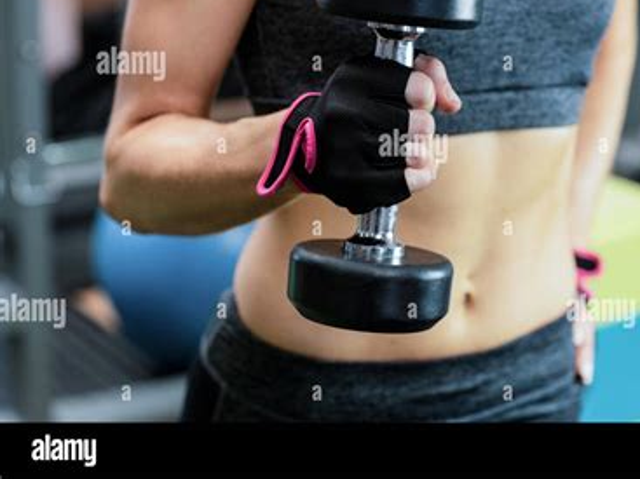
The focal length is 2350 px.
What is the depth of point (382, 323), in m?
1.52
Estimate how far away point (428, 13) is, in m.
1.47
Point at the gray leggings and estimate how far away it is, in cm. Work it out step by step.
Location: (382, 385)
Opposite edges: (190, 382), (578, 385)
Size in the image = √((578 - 190)² + (385 - 382)²) = 388 px
True size ≈ 29.0 cm
Depth = focal length · true size / size in the image = 2350 · 29.0 / 388 = 175.6 cm
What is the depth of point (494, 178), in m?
1.73
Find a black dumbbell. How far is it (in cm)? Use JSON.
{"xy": [375, 251], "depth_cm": 153.6}
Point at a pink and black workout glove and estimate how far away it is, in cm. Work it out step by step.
Location: (346, 138)
Opposite edges: (307, 190), (401, 65)
Size in the image = √((401 - 307)² + (190 - 65)²) = 156 px
True size ≈ 10.1 cm
Depth = focal length · true size / size in the image = 2350 · 10.1 / 156 = 152.1 cm
